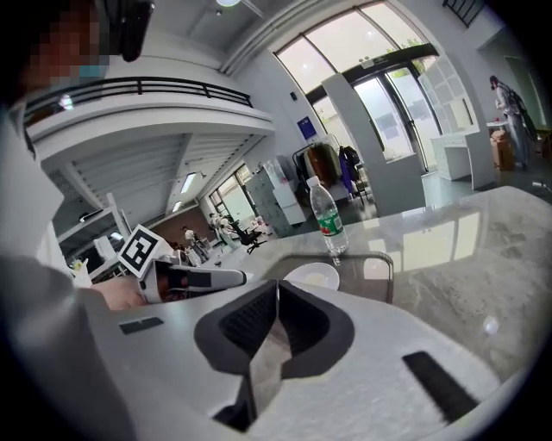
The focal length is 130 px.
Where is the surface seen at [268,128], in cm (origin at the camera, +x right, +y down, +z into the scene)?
(-20.0, -212.3, 279.1)

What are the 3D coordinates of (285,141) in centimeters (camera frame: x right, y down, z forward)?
(21.9, -183.4, 292.3)

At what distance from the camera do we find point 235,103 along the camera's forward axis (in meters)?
2.025

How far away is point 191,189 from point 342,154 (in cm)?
471.3

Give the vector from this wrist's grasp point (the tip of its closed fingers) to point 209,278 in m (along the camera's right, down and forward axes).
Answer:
(-0.089, 0.035, 0.054)

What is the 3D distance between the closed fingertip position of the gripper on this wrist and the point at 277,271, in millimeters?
342

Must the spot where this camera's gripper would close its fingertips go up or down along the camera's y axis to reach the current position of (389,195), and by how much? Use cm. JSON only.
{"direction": "up", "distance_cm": 29.1}

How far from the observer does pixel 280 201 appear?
311.9 centimetres

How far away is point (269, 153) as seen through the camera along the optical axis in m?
3.299

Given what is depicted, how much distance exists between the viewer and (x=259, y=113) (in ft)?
8.280

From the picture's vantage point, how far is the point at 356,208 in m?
2.285

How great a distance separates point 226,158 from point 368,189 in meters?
4.045

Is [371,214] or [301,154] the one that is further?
[301,154]

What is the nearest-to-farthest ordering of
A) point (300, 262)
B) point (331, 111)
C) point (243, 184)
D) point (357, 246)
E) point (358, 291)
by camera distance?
point (358, 291) < point (357, 246) < point (300, 262) < point (331, 111) < point (243, 184)

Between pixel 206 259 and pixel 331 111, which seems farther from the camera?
pixel 206 259

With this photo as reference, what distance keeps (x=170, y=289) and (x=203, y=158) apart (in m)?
3.790

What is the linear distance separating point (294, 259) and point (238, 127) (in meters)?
2.633

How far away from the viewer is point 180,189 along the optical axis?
3511mm

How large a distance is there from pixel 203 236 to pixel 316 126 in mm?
5451

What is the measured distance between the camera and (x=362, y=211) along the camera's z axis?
2.042m

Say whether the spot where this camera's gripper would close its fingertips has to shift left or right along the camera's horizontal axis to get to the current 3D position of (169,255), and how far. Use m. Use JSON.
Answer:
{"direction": "left", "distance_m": 0.165}

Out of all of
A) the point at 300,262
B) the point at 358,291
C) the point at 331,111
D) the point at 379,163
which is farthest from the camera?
the point at 331,111

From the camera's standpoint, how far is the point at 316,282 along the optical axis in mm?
297

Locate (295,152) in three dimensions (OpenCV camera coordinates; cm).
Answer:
(44.0, -154.0, 290.0)

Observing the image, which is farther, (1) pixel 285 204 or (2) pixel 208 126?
(1) pixel 285 204

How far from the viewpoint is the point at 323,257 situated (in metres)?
0.378

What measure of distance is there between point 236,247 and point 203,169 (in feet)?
9.060
